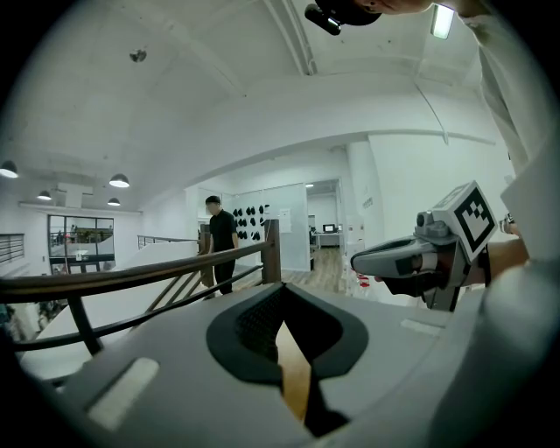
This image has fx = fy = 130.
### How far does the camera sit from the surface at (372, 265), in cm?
14 centimetres

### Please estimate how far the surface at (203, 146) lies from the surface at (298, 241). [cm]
316 centimetres

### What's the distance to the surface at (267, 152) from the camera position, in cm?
163 centimetres

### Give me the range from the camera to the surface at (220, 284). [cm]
80 centimetres

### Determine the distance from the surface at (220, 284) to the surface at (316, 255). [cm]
457 centimetres

